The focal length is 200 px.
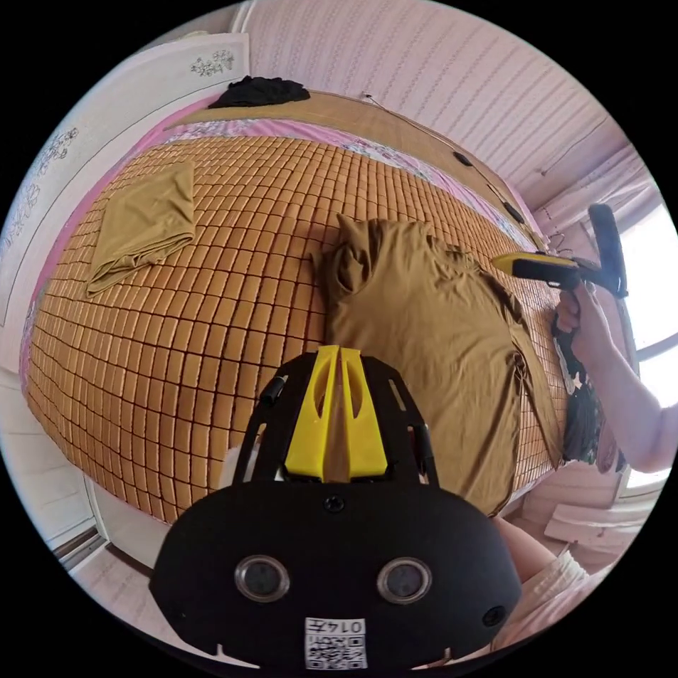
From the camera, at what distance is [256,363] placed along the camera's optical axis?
0.225 metres

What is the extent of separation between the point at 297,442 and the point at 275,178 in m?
0.455

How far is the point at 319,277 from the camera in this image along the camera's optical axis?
275 mm

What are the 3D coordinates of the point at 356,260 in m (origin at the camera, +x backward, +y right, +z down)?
(-0.288, 0.026, -0.119)

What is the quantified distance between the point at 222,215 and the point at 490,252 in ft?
2.176

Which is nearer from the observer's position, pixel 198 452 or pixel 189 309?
pixel 198 452

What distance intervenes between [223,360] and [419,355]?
26.9 cm

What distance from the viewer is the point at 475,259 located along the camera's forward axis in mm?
404

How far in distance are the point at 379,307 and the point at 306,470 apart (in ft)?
0.840

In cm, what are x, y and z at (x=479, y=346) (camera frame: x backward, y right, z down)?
(-33.3, 27.3, 1.4)

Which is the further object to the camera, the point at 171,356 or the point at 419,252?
the point at 419,252

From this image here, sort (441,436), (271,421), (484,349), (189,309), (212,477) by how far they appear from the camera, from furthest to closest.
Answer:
1. (484,349)
2. (441,436)
3. (189,309)
4. (212,477)
5. (271,421)

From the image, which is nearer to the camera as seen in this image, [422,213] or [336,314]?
[336,314]

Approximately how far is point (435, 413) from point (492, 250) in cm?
53.1

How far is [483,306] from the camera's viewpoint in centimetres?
37.0

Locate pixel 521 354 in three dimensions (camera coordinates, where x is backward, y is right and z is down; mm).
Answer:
(-361, 443, 35)

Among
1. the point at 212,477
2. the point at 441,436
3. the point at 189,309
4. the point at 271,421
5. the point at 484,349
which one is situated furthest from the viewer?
the point at 484,349

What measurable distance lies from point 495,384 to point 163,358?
55.4cm

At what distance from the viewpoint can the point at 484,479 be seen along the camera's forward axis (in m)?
0.263

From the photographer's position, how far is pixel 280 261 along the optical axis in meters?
0.269

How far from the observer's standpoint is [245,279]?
250 millimetres

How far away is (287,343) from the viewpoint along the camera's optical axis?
0.788ft

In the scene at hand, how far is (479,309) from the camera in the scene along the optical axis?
14.29 inches
